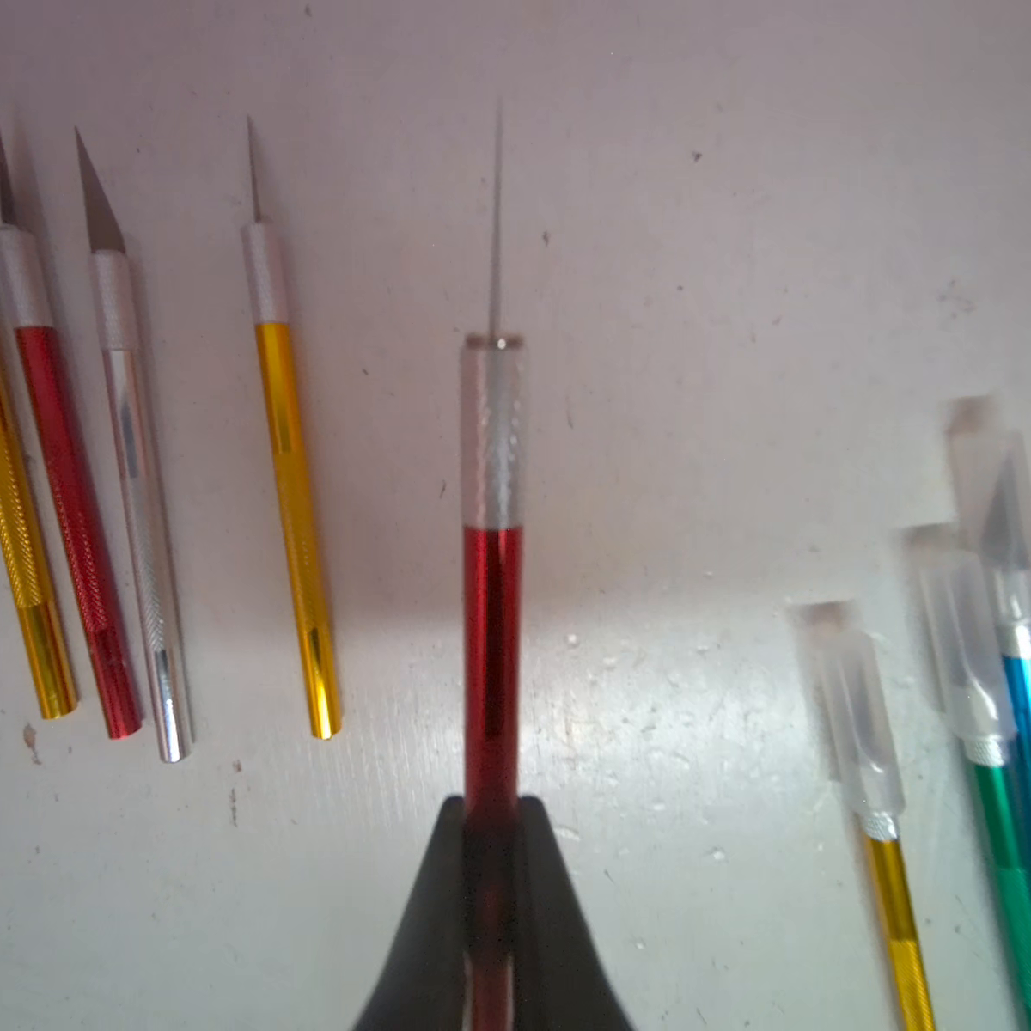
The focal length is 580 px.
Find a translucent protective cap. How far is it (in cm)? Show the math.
Pixel: (949, 574)
Opposite edges: (946, 550), (989, 764)
Span in the image = sqrt((989 - 946)**2 + (764 - 550)**2) = 218 px
Real span ~ 4.9 cm
Distance = focal length * real span / span in the image = 580 * 4.9 / 218 = 13.0 cm
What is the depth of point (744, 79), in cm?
12.0
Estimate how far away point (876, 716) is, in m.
0.137
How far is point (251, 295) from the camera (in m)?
0.128
